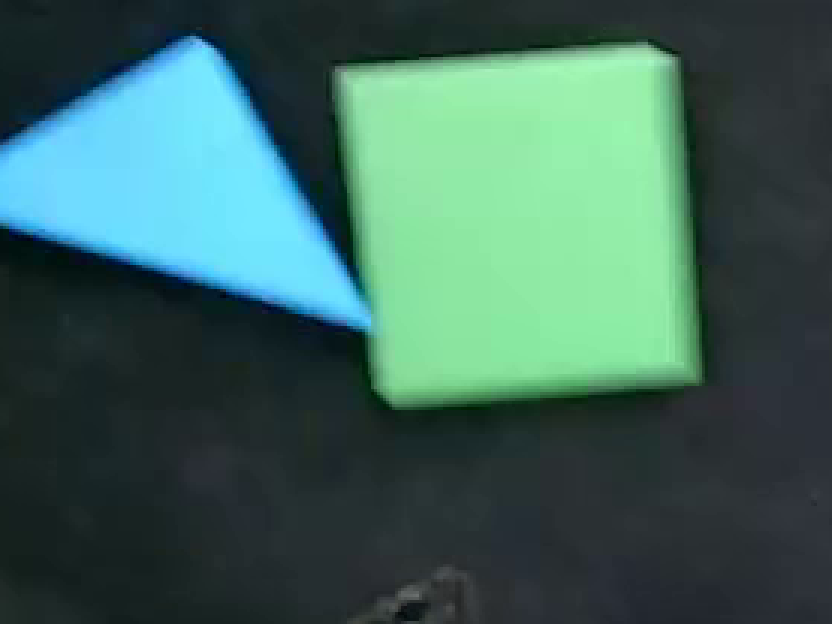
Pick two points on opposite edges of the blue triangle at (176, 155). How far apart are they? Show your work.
Actual size ≈ 2.6 cm
Edges: (144, 267), (209, 44)
Apparent size = √((209 - 144)² + (267 - 44)²) = 232 px
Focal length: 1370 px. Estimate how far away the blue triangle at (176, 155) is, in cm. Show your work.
Distance from the camera = focal length · actual size / apparent size = 1370 · 2.6 / 232 = 15.4 cm
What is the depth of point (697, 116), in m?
0.157
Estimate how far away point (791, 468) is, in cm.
16.6
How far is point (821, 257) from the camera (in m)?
0.162
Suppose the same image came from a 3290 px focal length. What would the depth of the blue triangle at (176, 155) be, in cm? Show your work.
Distance from the camera = focal length · actual size / apparent size = 3290 · 2.6 / 232 = 36.9 cm
